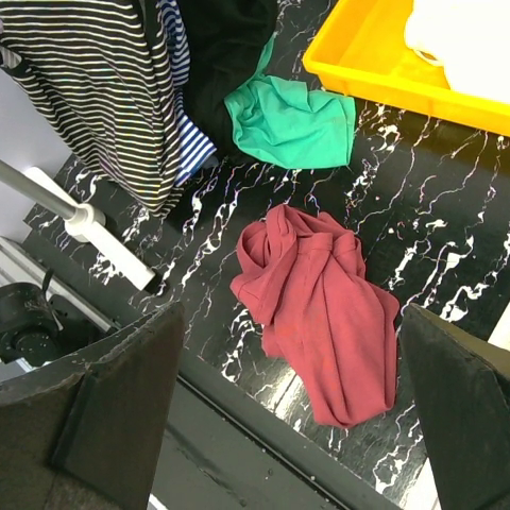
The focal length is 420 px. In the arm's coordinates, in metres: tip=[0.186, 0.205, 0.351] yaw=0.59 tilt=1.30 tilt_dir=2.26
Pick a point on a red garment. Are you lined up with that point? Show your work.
Red garment: at (321, 308)
Where the gripper would land if it went straight down: (401, 396)
Gap right in the picture ≈ -0.064 m
Gap up in the picture ≈ 0.085 m
Picture right, in the arm's axes = (cos(yaw), sin(yaw)) = (cos(0.59), sin(0.59)) = (0.831, 0.556)
Picture up, in the arm's axes = (-sin(yaw), cos(yaw)) = (-0.556, 0.831)
Move = gap right × picture right + gap up × picture up = -0.064 × (0.831, 0.556) + 0.085 × (-0.556, 0.831) = (-0.100, 0.035) m
New position = tip + move = (0.186, 0.205) + (-0.100, 0.035) = (0.086, 0.240) m
Distance to move = √((-0.100)² + 0.035²) = 0.106 m
Lined up (within 0.02 m)? 0.106 ≥ 0.02, so no
